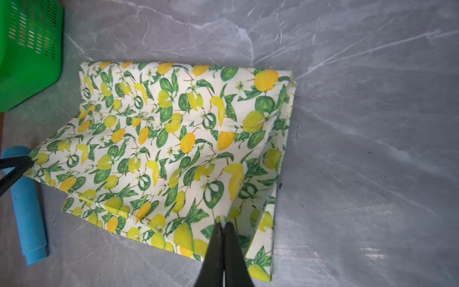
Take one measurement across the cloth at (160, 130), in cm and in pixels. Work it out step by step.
Real size ~ 22.3 cm
Edge pixels: (146, 243), (169, 63)
Size in the image = sqrt((169 - 146)**2 + (243 - 63)**2) = 181 px
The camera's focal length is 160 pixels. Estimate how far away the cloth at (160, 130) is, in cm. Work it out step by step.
Depth = focal length * real size / size in the image = 160 * 22.3 / 181 = 19.7 cm
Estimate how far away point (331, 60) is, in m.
0.164
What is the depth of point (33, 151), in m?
0.263
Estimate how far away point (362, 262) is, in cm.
14.0
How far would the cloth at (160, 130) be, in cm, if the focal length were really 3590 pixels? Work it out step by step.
Depth = focal length * real size / size in the image = 3590 * 22.3 / 181 = 442.3 cm
